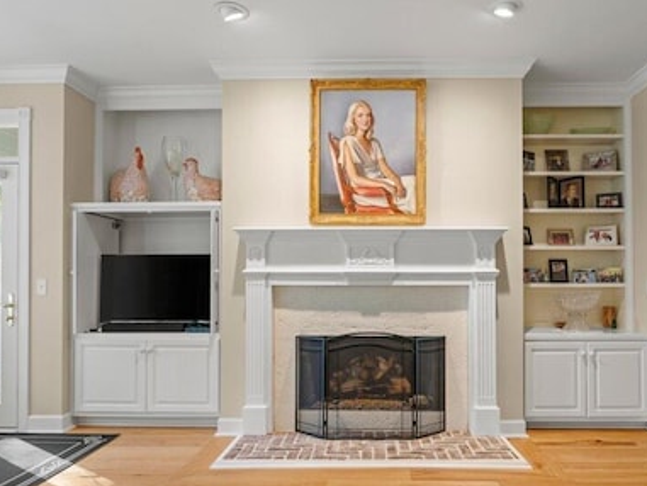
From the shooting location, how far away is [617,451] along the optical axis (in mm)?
3665

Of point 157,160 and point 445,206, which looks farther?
point 157,160

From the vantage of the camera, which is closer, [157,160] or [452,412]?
[452,412]

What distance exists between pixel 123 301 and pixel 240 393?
127 cm

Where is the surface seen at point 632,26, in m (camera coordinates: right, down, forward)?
(1.97, -1.38, 3.62)

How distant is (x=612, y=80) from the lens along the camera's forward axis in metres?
4.58

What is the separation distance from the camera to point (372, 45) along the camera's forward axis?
4.06 meters

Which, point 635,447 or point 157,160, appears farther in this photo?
point 157,160

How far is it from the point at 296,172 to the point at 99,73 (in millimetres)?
1783

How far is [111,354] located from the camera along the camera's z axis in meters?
4.58

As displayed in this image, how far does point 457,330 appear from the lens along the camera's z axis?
4200mm

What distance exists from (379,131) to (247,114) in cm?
101

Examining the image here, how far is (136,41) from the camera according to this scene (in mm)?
4129

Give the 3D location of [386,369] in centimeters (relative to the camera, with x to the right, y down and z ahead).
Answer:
(47, 93, 416)

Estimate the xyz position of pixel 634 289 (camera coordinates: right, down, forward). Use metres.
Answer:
(2.55, 0.38, 4.51)

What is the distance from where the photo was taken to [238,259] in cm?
442

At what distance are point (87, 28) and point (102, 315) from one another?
218cm

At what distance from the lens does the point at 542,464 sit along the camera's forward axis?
3.43m

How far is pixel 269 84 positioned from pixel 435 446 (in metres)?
2.90

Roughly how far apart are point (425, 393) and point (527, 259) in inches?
60.6

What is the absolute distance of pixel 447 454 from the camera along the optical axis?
3608 mm
